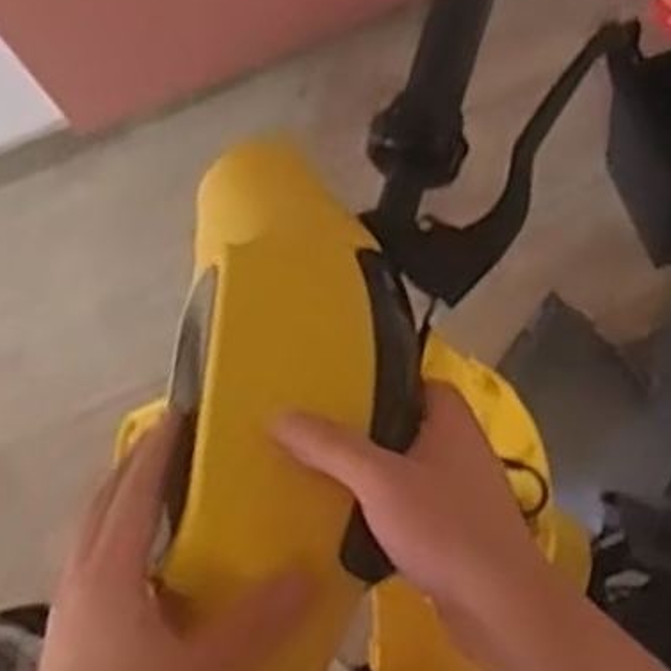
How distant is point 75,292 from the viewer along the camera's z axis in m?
1.66

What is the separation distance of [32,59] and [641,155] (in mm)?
997

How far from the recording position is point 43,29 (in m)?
1.80

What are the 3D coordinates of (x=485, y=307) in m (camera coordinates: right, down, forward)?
(0.220, -0.042, 1.570)

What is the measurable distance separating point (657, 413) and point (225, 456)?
990 mm

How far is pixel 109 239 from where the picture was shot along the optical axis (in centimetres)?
165.8

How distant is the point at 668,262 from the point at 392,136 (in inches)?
38.91

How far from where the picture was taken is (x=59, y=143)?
66.42 inches

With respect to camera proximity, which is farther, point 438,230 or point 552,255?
point 552,255

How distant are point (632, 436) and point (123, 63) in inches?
41.79

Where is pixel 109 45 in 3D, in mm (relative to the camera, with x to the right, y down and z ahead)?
(-363, -476, 1848)

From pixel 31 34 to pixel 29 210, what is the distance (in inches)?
12.63

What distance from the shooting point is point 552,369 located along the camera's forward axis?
141.3 cm

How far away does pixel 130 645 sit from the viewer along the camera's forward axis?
0.45 meters

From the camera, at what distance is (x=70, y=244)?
166.1 cm

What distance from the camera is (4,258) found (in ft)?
5.46

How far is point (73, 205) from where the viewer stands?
1666 millimetres

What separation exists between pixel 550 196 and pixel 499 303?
172 millimetres

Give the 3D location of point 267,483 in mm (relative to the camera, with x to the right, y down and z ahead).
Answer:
(-27, 62, 465)
